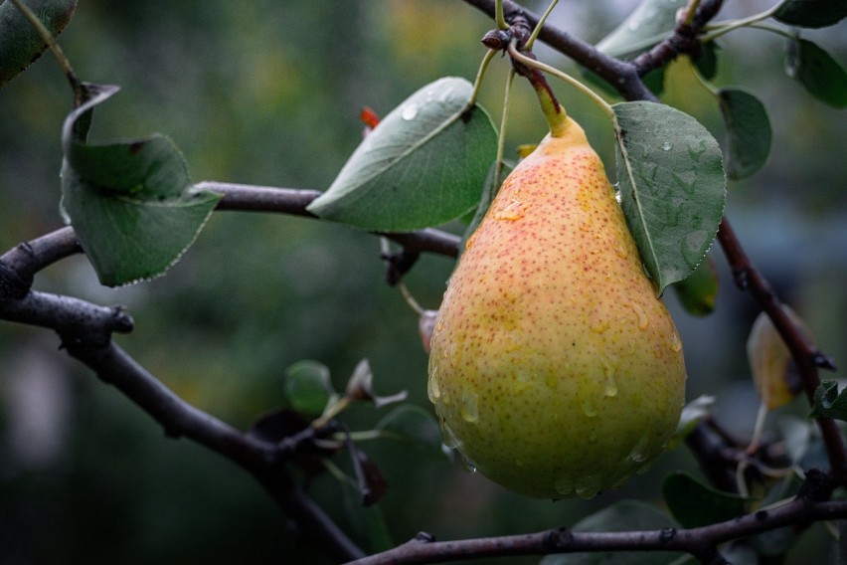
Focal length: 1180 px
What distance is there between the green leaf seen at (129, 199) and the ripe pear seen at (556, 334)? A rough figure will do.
Best guess: 116 mm.
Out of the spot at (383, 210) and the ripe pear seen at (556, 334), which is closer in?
The ripe pear seen at (556, 334), by the look of it.
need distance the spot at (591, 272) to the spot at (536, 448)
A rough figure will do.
About 50 mm.
